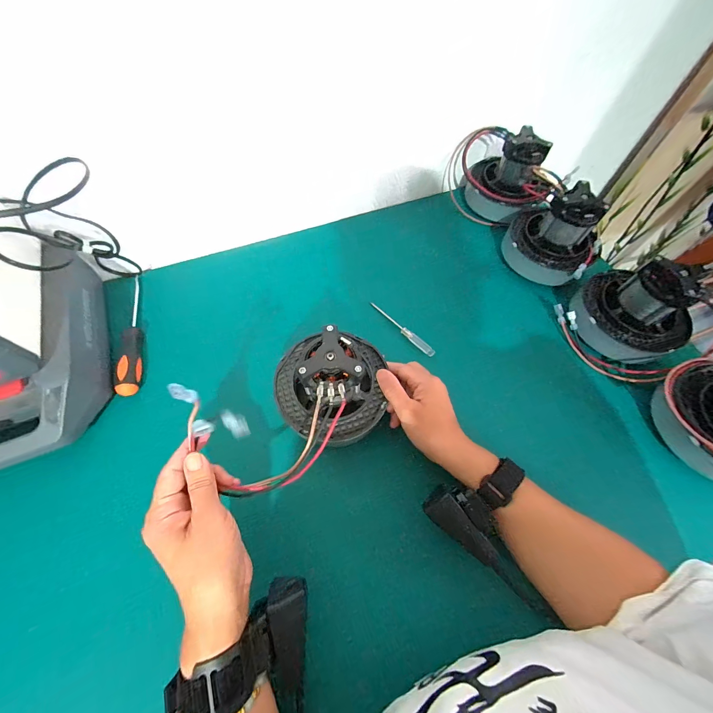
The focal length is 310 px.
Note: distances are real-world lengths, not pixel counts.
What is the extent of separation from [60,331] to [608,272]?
66.8 cm

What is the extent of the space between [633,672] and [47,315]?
567mm

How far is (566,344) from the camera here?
0.427 metres

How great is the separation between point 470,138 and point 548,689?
0.630 meters

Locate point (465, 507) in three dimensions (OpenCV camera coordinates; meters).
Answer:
(0.100, 0.139, 0.288)

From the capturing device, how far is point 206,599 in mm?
215

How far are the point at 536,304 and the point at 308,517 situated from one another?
414 millimetres

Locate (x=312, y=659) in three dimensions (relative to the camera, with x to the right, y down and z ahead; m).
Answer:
(-0.038, 0.264, 0.271)

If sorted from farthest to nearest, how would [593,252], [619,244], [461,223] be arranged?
[619,244]
[461,223]
[593,252]

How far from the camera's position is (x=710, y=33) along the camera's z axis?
0.514 metres

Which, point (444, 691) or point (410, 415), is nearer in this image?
point (444, 691)

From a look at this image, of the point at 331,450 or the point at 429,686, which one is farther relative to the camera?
the point at 331,450

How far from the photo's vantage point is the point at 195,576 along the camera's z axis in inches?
8.59

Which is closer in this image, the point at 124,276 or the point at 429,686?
the point at 429,686

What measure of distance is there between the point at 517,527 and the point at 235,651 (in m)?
0.248

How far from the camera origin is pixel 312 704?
256mm

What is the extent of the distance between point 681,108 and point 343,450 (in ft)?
2.962

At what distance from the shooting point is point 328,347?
0.293m

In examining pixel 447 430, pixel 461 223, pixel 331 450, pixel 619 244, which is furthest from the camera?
pixel 619 244

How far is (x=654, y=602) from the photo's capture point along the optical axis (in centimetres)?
23.2

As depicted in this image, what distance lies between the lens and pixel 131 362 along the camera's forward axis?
1.234ft

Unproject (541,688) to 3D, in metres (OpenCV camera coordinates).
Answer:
(0.107, 0.193, 0.181)

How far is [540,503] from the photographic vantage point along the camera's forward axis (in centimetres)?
28.4
